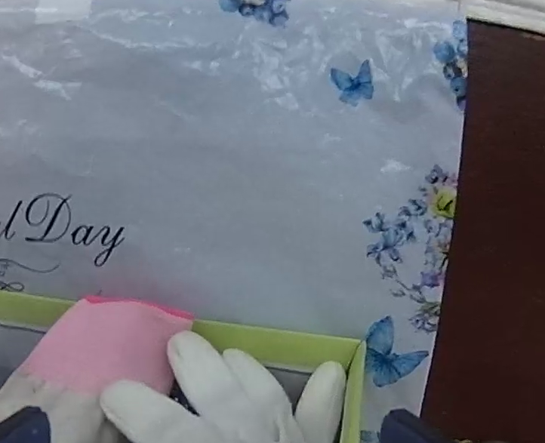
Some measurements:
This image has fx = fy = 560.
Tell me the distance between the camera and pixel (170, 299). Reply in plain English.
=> Along the camera's viewing axis, pixel (170, 299) is 0.272 metres out.
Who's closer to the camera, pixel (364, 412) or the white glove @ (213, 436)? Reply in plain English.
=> When pixel (364, 412) and the white glove @ (213, 436) are compared by distance to the camera, the closer is the white glove @ (213, 436).
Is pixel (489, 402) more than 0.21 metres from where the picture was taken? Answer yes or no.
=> Yes
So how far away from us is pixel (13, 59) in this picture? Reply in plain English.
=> The depth at pixel (13, 59) is 0.253 metres.
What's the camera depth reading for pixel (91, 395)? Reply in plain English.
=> Seen from the camera, pixel (91, 395) lies at a depth of 0.223 metres.
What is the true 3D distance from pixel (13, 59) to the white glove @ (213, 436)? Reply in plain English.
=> As the crow flies, pixel (13, 59) to the white glove @ (213, 436) is 0.203 metres.
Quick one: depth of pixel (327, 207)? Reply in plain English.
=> The depth at pixel (327, 207) is 0.251 metres.
